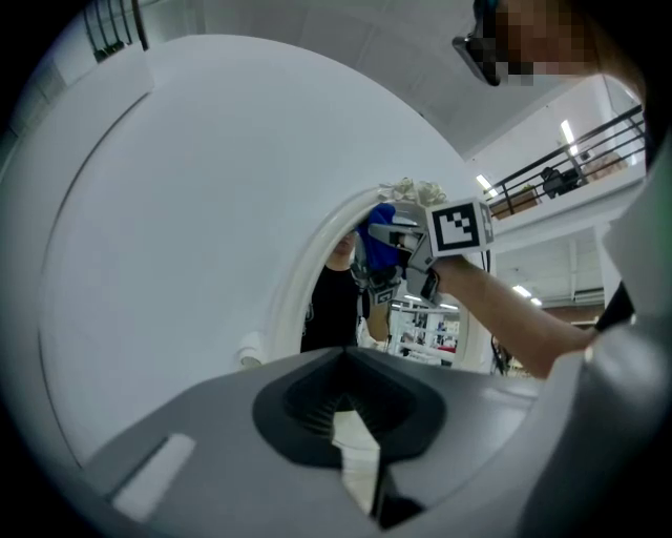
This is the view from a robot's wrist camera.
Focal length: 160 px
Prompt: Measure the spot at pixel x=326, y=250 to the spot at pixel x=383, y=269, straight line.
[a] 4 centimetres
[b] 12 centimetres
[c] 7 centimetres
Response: b

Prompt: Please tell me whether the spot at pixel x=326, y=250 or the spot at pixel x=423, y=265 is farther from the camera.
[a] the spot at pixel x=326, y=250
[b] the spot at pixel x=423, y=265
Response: a

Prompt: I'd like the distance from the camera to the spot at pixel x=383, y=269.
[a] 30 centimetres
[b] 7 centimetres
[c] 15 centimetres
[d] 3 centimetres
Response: a

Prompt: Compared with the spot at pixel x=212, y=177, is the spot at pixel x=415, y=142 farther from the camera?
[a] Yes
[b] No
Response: a

